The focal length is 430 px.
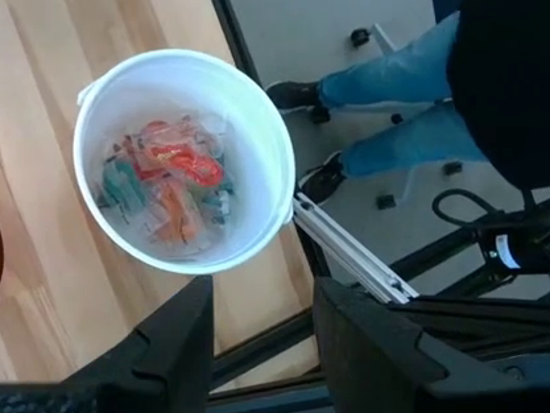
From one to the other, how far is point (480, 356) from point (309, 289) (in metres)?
0.207

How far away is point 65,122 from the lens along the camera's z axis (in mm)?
341

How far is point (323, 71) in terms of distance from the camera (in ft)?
4.935

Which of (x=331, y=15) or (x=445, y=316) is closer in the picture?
(x=445, y=316)

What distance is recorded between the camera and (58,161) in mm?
334

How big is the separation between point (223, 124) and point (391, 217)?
1328 mm

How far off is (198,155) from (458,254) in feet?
1.154

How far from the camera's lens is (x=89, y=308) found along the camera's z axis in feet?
1.074

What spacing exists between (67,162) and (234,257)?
6.75 inches

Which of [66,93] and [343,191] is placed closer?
[66,93]

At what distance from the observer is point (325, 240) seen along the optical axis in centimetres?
40.4

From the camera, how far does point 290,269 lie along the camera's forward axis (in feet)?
1.381

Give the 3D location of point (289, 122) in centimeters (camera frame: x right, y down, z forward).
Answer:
(4.2, -27.2, 140.5)

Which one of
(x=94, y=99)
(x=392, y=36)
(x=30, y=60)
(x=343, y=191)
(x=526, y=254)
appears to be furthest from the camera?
(x=392, y=36)

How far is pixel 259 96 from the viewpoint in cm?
30.1

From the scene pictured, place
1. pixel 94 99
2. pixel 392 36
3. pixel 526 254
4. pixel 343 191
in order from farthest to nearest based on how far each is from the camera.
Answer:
pixel 392 36 > pixel 343 191 > pixel 526 254 > pixel 94 99

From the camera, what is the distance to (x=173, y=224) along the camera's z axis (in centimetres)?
31.9

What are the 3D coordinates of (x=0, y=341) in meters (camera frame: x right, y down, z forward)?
(-0.204, 0.100, 0.293)

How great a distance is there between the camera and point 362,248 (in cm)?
38.6

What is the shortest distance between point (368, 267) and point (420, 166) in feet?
4.601

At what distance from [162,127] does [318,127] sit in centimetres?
117.4

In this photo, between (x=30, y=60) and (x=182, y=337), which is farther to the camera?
(x=30, y=60)

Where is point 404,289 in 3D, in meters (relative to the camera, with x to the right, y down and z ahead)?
(0.104, 0.068, 0.358)
